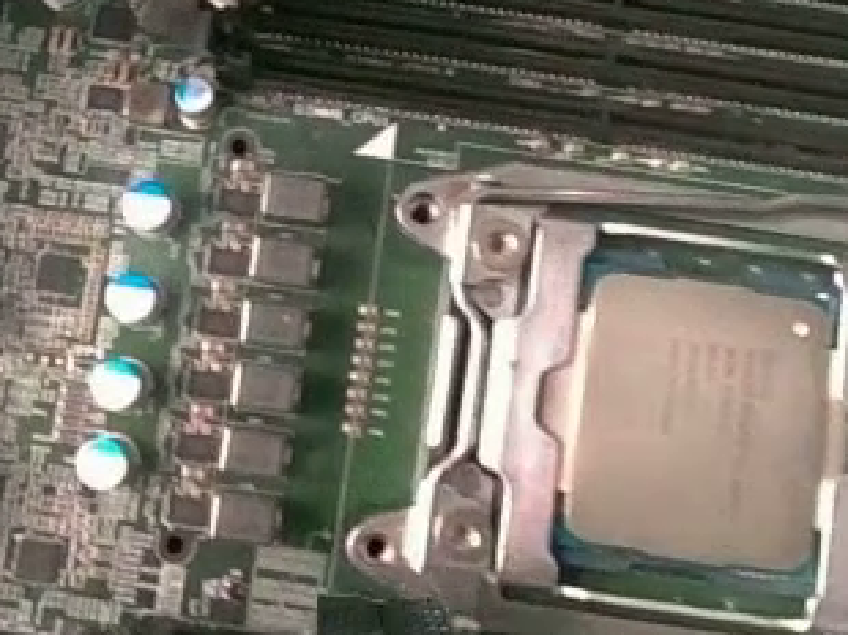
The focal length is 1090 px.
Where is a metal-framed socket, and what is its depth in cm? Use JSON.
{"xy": [499, 379], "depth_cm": 17.5}
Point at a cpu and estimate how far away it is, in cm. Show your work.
Pixel: (701, 414)
Endpoints: (674, 562), (716, 284)
Span in pixels = sqrt((716 - 674)**2 + (562 - 284)**2) = 281 px
Real span ~ 4.5 cm
Depth = focal length * real span / span in pixels = 1090 * 4.5 / 281 = 17.5 cm
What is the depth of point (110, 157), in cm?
18.6
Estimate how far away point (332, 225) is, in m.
0.18
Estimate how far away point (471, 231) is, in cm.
17.9
